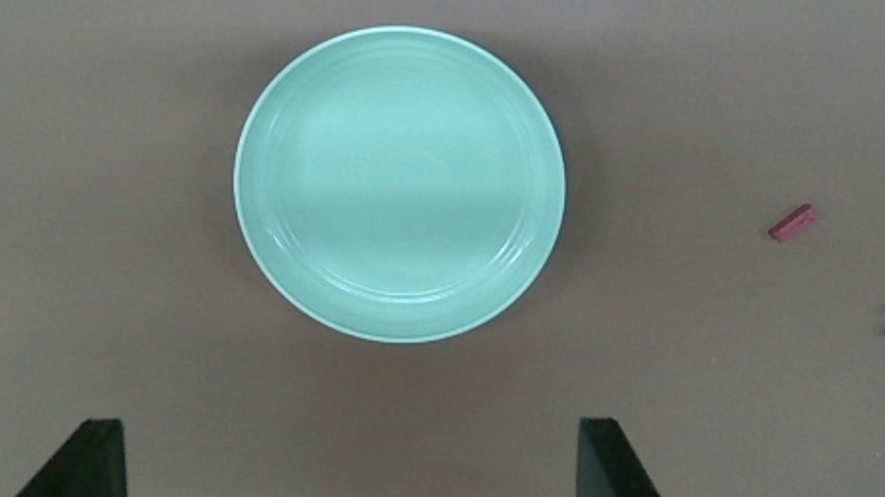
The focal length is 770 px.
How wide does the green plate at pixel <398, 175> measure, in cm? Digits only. 19.6
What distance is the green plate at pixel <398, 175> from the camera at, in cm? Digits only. 47.6
